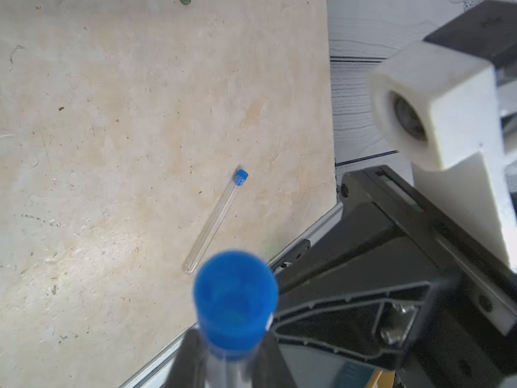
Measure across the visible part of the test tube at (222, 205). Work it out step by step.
Real size ≈ 16.0 cm
Opposite edges: (186, 272), (243, 169)
Size in the image = √((243 − 186)² + (272 − 169)²) = 118 px
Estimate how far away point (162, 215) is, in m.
0.393
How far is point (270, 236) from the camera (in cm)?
55.6
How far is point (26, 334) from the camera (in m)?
0.296
